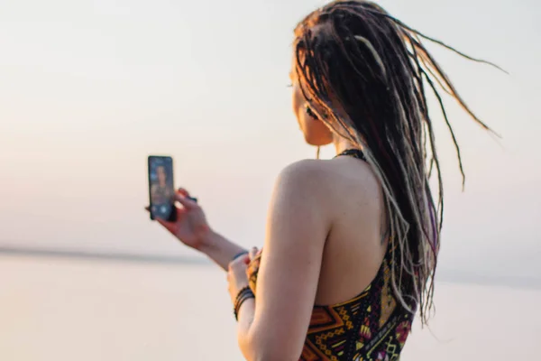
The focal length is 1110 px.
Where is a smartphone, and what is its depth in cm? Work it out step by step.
Position in the image: (161, 188)
Edge pixels: (159, 155), (164, 219)
Size in pixels = √((164 - 159)² + (219 - 155)²) = 64 px
Physical size ≈ 14.2 cm
Distance from the camera = focal length × physical size / size in pixels = 1110 × 14.2 / 64 = 246.3 cm
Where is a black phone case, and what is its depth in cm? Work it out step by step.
Position in the image: (149, 180)
Edge pixels: (155, 155), (166, 220)
Size in pixels = √((166 - 155)² + (220 - 155)²) = 66 px
Physical size ≈ 14.6 cm
Distance from the camera = focal length × physical size / size in pixels = 1110 × 14.6 / 66 = 245.5 cm
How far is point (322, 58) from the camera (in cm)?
213.9
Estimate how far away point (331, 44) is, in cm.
214.0
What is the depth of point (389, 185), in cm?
210.4
